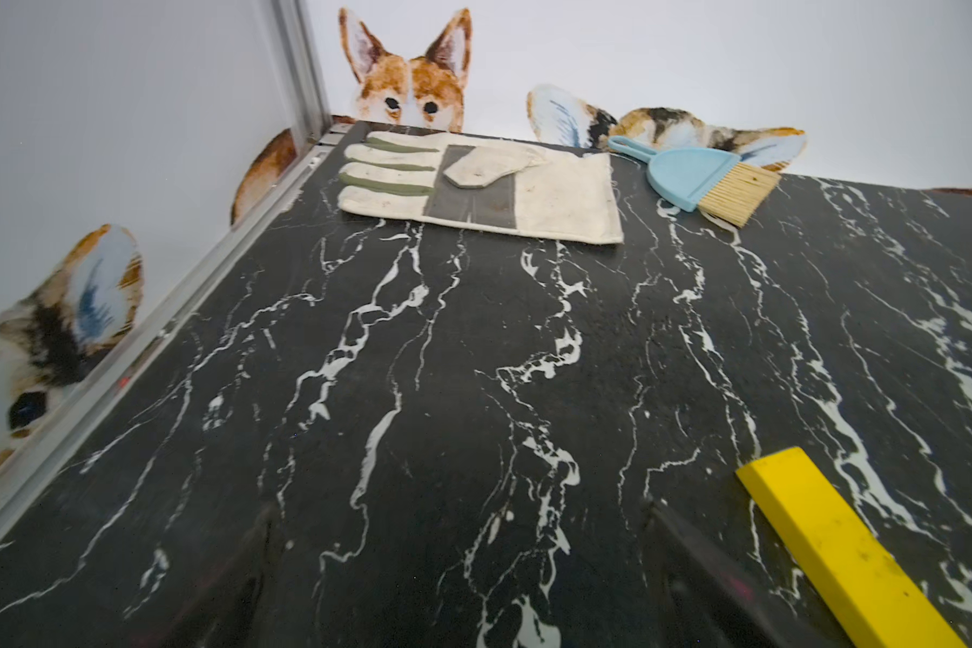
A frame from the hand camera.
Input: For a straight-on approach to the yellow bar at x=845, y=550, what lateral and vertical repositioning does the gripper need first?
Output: 0.156 m to the right, 0.059 m down
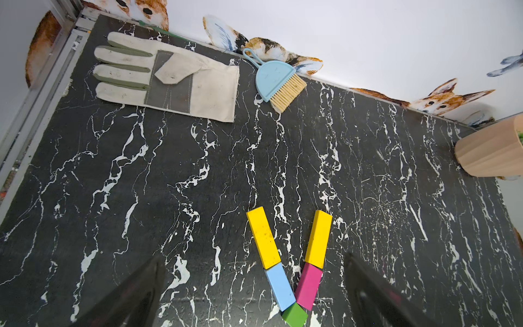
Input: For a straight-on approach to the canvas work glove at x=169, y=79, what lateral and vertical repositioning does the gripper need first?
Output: 0.162 m to the left, 0.058 m up
